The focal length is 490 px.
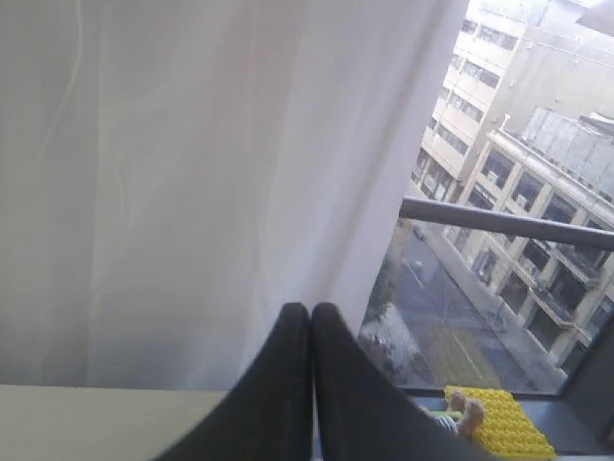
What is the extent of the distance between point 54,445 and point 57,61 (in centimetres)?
48.8

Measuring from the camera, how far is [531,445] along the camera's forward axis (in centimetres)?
164.8

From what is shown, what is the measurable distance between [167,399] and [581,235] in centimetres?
130.7

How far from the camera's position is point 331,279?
773mm

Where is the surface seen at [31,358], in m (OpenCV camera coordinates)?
(-0.424, 0.197, 0.770)

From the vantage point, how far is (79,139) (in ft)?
2.066

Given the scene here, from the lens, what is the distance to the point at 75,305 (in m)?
0.742

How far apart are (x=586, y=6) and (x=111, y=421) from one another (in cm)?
144.8

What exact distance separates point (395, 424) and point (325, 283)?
710mm

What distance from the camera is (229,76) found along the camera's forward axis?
0.635 m

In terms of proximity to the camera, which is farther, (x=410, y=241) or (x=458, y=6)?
(x=410, y=241)

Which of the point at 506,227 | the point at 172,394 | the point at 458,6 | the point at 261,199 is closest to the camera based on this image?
the point at 458,6

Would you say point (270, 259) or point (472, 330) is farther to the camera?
point (472, 330)

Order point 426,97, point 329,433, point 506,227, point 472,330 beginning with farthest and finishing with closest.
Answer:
1. point 472,330
2. point 506,227
3. point 426,97
4. point 329,433

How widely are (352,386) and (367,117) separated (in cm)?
58.2

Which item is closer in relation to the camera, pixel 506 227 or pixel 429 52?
pixel 429 52

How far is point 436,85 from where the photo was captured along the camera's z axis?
60.2 cm

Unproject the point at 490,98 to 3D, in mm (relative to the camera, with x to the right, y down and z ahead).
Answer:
(643, -463, 1729)

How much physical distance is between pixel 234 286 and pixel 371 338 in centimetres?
168.3

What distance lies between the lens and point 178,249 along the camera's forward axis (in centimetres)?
73.2

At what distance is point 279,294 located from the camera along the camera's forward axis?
2.608 ft

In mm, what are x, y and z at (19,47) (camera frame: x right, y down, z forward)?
(-336, -214, 569)

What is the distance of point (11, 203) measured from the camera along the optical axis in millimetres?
650
